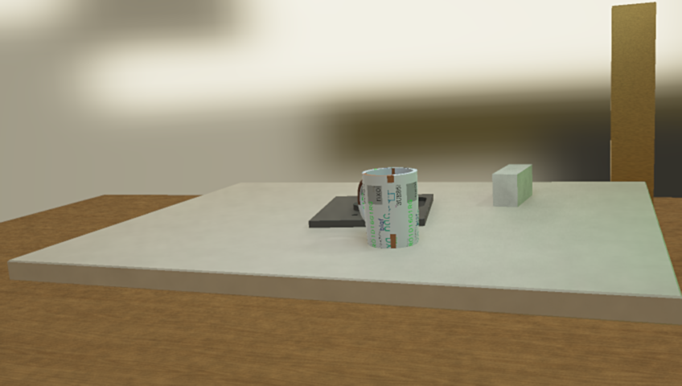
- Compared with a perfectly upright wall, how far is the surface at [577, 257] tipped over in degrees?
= 90
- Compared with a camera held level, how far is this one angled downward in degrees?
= 10
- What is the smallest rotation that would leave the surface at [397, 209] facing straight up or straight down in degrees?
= 89
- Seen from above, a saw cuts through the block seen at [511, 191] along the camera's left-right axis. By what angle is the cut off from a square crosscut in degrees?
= 28
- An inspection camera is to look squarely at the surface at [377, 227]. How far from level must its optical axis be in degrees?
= 2
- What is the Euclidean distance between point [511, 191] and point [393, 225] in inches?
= 12.0
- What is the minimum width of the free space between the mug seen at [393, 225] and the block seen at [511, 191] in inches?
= 9.2
